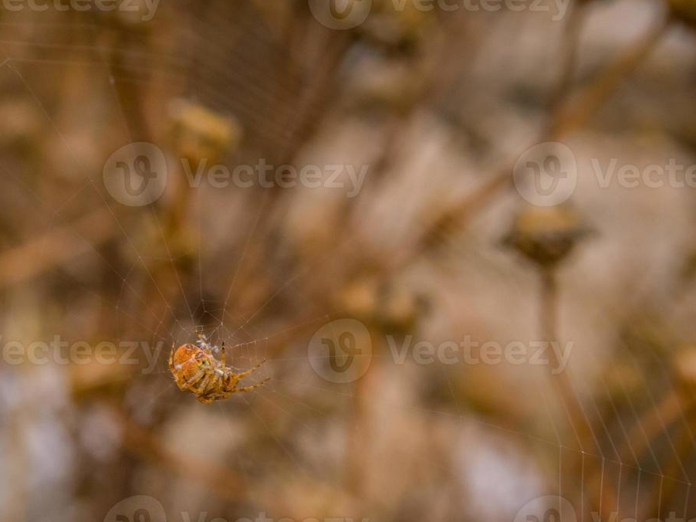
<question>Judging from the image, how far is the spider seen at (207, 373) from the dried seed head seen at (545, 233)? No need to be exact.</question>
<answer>approx. 5 cm</answer>
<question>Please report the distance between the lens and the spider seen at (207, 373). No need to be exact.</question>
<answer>approx. 16 cm</answer>
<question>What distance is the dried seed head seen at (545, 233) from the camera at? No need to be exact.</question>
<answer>approx. 16 cm</answer>
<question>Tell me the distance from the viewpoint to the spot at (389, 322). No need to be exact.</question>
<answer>approx. 16 cm</answer>
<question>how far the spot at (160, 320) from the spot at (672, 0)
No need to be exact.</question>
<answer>approx. 8 cm</answer>
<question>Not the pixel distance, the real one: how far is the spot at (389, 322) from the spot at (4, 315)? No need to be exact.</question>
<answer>approx. 8 cm</answer>
